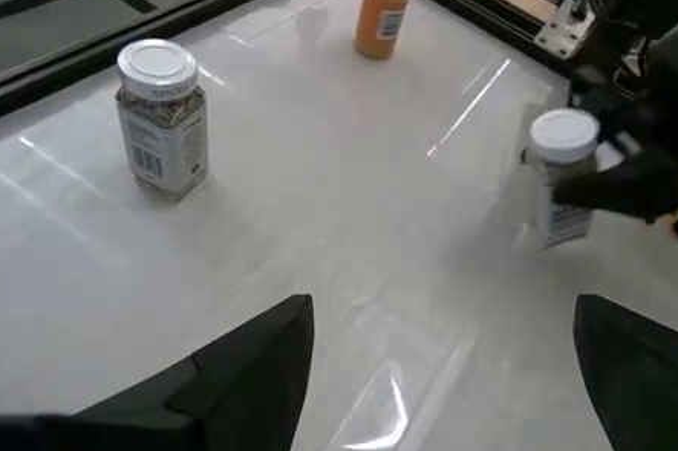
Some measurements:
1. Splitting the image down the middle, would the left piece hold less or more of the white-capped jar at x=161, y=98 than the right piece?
more
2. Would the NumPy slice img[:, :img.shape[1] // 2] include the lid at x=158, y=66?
yes
